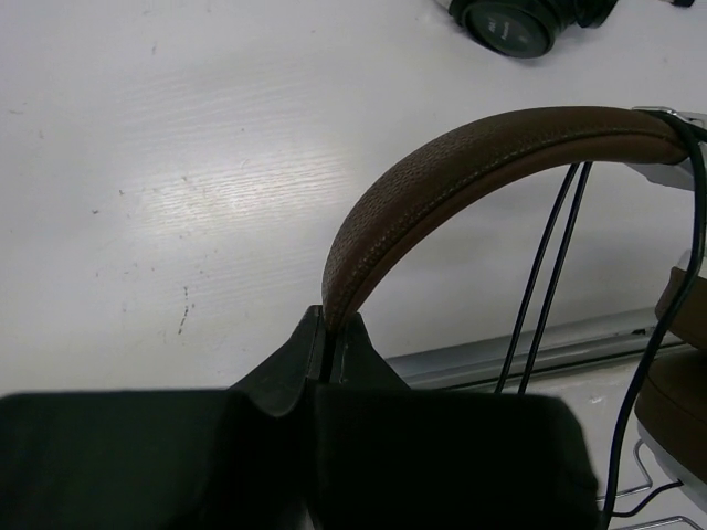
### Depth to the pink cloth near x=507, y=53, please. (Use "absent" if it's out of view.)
absent

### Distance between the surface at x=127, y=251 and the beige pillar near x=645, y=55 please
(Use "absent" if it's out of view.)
absent

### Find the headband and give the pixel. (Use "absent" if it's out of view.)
x=476, y=155

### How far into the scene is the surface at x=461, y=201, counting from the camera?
0.109 metres

